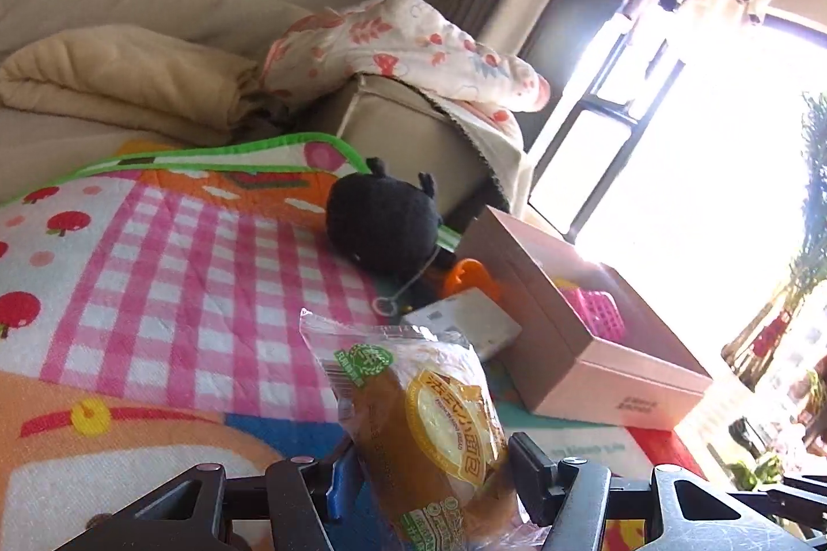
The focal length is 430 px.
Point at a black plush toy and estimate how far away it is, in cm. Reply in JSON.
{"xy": [382, 223], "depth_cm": 29.4}
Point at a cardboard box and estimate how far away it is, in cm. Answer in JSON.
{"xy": [641, 382], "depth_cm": 29.0}
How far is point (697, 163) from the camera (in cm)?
209.4
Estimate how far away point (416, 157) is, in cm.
45.4
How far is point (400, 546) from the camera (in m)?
0.115
